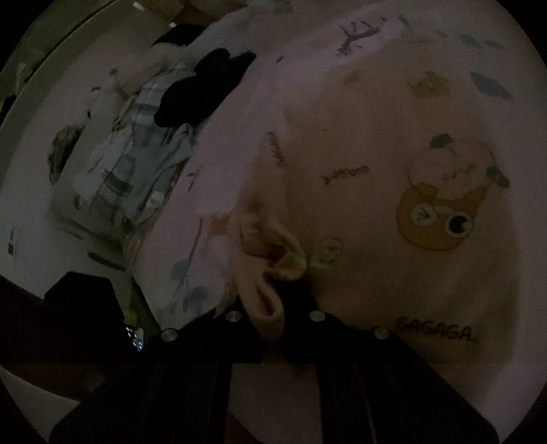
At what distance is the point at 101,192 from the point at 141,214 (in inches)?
10.38

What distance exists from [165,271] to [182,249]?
6.0 cm

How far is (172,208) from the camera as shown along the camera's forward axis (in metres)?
0.37

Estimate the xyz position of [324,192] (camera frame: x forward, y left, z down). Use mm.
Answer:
(114, -28, -19)

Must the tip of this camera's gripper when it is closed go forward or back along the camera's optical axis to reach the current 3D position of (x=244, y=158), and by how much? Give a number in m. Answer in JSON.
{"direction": "forward", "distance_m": 0.117}

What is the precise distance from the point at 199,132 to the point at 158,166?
0.435 ft

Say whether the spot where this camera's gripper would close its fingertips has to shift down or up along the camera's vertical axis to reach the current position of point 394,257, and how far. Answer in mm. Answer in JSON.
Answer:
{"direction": "up", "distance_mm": 23}

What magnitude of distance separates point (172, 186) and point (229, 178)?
245mm

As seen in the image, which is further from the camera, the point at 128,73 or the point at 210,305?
the point at 128,73

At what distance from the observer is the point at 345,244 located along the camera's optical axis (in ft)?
0.34

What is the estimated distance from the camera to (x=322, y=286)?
106 mm

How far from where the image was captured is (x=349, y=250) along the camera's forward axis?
4.00 inches

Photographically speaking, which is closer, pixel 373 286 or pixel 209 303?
pixel 373 286

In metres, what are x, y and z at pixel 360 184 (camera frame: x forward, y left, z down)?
(0.103, -0.045, -0.022)

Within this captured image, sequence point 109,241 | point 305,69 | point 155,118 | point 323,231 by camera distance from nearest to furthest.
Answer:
point 323,231 < point 305,69 < point 155,118 < point 109,241

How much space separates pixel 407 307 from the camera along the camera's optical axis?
76 millimetres

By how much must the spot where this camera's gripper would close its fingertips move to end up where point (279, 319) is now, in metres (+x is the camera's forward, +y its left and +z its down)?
(-0.044, -0.001, 0.003)

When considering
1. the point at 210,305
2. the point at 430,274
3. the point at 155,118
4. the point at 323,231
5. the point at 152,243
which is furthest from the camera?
the point at 155,118

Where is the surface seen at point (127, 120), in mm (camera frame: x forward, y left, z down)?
(603, 577, -419)

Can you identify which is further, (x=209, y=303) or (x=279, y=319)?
(x=209, y=303)

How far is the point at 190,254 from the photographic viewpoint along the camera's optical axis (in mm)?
252

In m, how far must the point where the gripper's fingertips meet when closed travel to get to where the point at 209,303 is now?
0.10

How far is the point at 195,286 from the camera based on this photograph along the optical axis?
0.710 feet

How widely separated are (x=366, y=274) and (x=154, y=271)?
1.168ft

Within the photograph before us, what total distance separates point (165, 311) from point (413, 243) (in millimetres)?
296

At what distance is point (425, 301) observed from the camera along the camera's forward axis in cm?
7.0

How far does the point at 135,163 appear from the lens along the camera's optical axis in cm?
54.4
